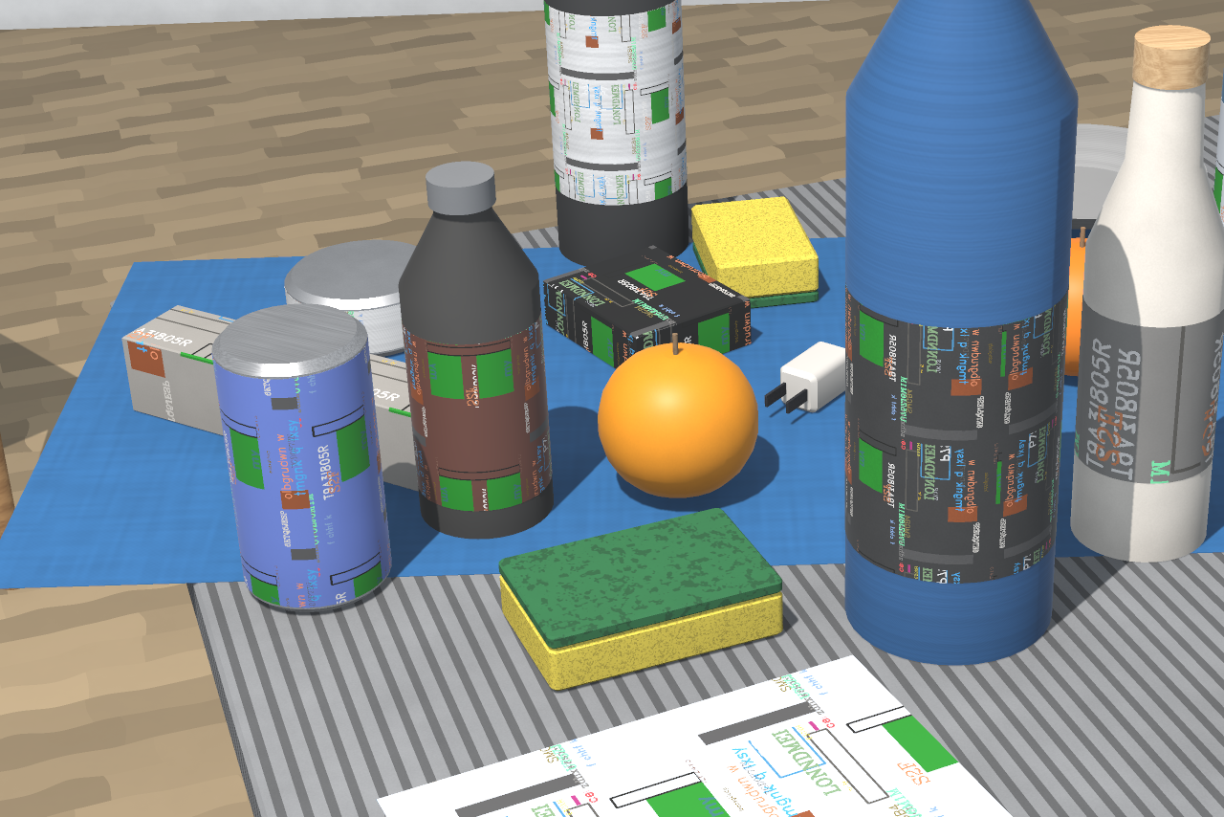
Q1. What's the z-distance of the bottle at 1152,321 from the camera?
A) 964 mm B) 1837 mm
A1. A

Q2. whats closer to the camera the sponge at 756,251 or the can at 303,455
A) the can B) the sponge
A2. A

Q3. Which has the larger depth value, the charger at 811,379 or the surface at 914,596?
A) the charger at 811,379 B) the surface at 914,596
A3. A

